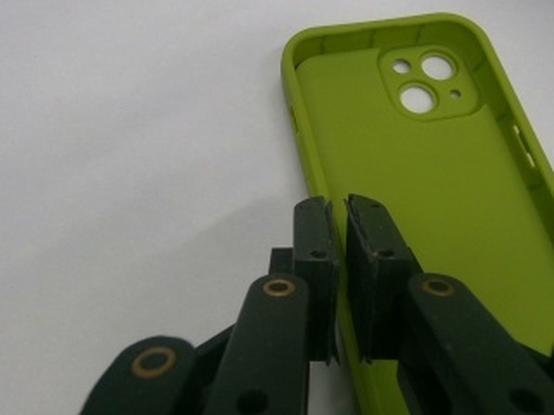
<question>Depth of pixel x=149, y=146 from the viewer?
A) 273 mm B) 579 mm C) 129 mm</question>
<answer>C</answer>
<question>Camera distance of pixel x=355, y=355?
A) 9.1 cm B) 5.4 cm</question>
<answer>A</answer>
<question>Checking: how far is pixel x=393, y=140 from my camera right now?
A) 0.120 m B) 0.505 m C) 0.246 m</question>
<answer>A</answer>
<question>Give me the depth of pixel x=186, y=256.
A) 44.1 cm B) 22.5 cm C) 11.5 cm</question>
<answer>C</answer>
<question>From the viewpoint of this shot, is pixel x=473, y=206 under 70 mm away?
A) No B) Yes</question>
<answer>A</answer>
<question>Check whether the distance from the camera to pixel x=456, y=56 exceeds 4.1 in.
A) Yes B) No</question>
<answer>A</answer>
